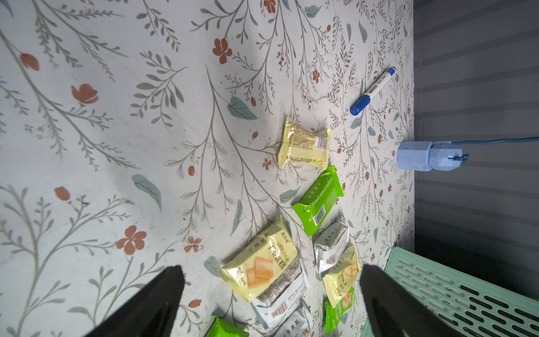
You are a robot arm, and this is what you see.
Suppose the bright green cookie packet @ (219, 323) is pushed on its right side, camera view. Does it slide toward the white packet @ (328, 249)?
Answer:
no
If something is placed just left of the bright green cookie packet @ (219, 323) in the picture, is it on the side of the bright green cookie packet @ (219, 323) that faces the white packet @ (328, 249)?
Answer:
no
